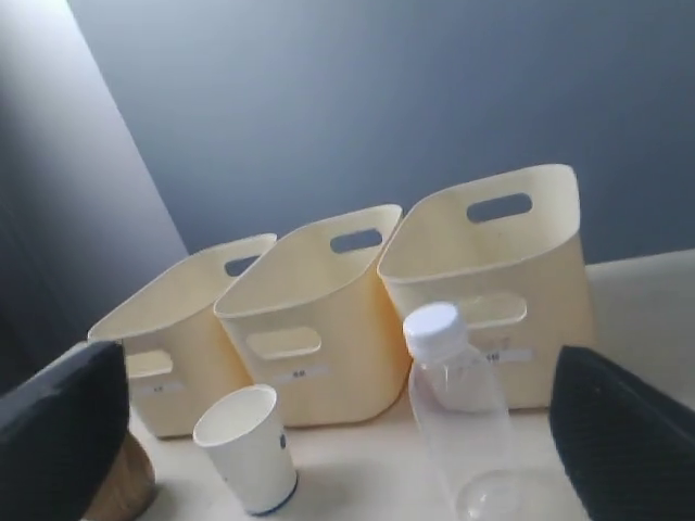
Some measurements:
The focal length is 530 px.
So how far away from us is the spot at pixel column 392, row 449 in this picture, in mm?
482 millimetres
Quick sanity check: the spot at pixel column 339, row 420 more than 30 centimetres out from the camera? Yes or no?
yes
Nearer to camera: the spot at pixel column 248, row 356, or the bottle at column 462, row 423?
the bottle at column 462, row 423
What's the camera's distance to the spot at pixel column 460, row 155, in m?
0.987 metres
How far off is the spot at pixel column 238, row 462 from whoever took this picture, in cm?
44.2 centimetres
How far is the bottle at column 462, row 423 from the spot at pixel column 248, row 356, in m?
0.251 metres
